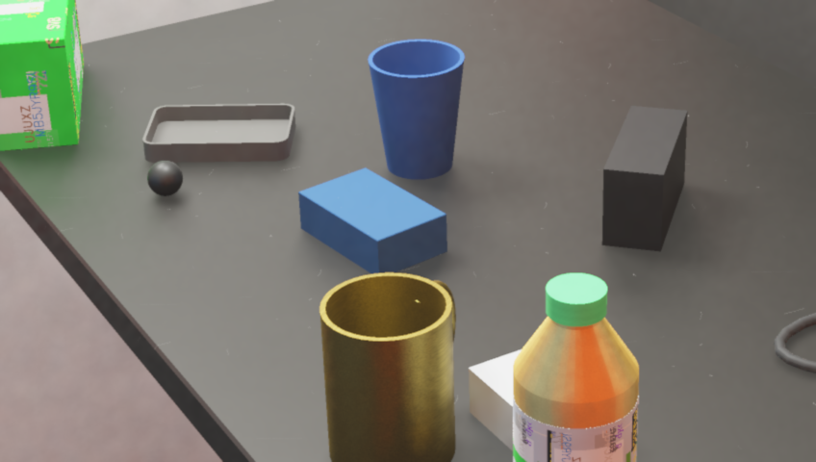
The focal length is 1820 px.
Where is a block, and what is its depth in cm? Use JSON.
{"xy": [644, 178], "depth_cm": 121.6}
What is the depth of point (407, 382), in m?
0.98
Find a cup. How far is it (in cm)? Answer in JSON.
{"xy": [418, 105], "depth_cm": 130.9}
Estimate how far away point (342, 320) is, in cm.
103.0
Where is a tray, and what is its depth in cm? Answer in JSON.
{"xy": [219, 133], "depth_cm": 142.2}
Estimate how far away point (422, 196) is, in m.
1.32
